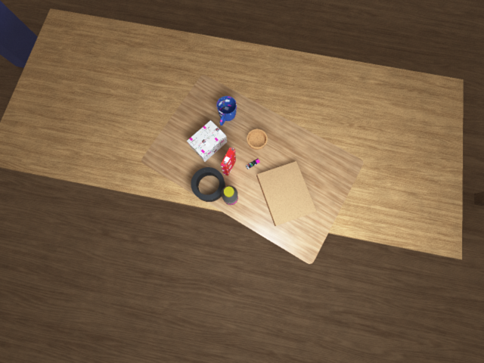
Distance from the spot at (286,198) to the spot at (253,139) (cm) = 24
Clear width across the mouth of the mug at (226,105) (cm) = 7
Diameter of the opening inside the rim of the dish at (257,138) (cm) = 6
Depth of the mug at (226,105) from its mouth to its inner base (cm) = 6
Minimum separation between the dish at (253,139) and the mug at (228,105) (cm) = 8
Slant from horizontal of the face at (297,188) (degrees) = 0
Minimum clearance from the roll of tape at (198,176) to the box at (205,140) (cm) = 3
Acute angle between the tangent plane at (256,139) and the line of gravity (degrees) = 90
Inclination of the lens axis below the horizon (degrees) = 78
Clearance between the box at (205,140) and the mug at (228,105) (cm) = 2
